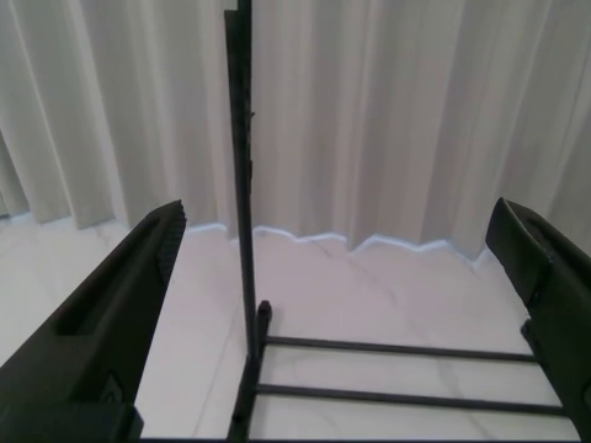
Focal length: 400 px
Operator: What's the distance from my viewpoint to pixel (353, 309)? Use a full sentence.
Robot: The camera sees pixel (353, 309) at a depth of 1131 mm.
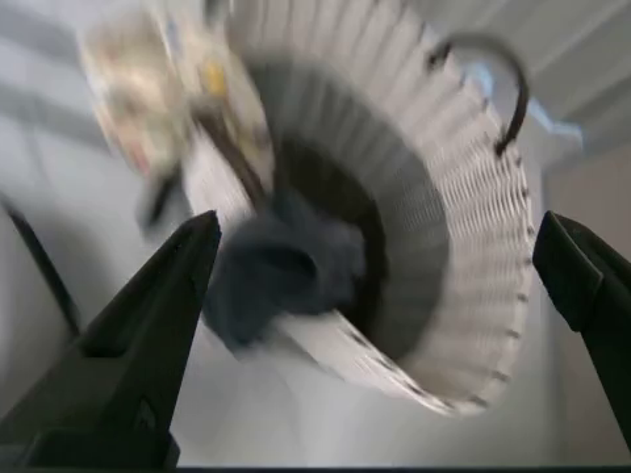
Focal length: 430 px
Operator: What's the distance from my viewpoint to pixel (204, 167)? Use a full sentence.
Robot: The camera sees pixel (204, 167) at a depth of 370 mm.
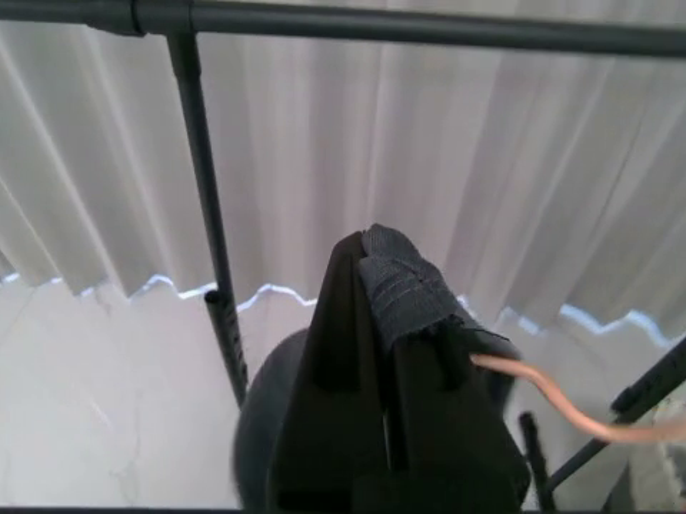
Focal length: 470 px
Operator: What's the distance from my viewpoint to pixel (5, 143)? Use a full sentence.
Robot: The camera sees pixel (5, 143) at a depth of 1119 mm.
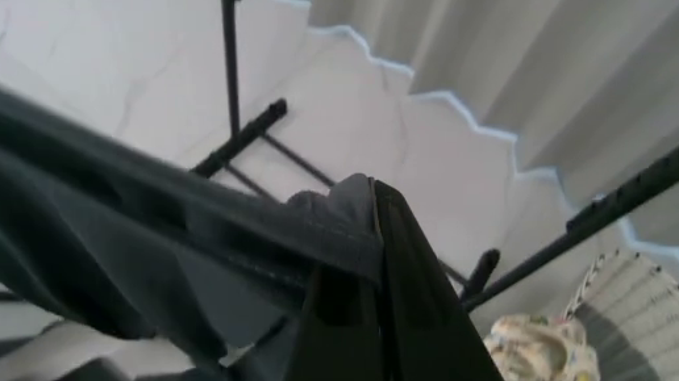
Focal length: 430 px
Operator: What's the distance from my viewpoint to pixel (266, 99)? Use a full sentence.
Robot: The camera sees pixel (266, 99) at a depth of 1270 mm.
